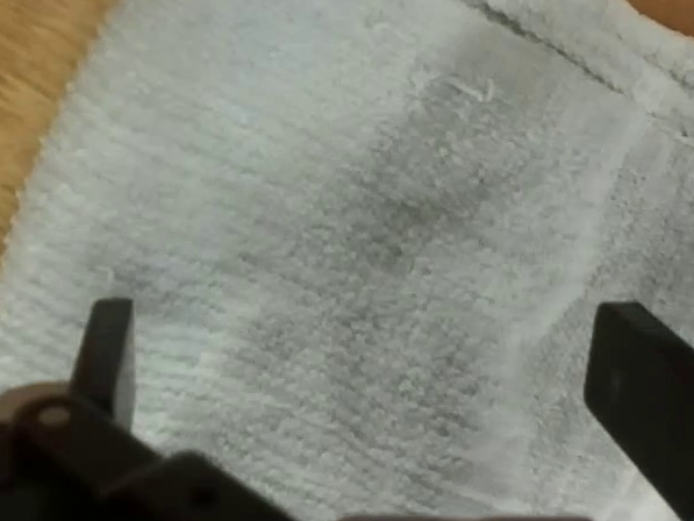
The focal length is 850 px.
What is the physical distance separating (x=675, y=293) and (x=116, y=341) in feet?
0.469

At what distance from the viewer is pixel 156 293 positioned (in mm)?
195

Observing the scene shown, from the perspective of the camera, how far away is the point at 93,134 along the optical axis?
17.6cm

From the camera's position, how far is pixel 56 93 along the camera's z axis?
188mm

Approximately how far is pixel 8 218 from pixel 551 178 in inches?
5.01

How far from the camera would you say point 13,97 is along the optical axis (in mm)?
185

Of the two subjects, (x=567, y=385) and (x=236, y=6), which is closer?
(x=236, y=6)

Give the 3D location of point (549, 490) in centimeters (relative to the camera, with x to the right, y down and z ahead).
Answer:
(5.2, 6.0, 24.1)

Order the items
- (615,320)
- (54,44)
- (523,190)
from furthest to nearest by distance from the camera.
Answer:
(523,190) → (54,44) → (615,320)

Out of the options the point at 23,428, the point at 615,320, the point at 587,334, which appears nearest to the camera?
the point at 23,428

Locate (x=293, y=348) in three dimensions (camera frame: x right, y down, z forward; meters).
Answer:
(-0.014, 0.022, 0.214)

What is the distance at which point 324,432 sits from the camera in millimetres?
227

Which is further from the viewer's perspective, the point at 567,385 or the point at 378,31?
the point at 567,385

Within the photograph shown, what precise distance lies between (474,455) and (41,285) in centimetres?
12.1

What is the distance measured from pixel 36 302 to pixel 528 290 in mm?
116

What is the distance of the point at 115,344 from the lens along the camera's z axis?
0.134 metres

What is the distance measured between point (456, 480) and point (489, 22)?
0.389ft

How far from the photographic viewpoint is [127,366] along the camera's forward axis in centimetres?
13.6

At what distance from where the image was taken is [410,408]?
22.6cm

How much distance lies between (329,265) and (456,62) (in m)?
0.054

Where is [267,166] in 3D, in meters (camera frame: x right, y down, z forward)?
(-0.018, -0.021, 0.191)

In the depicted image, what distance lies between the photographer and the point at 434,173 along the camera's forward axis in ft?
0.655

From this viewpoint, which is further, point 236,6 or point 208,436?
point 208,436
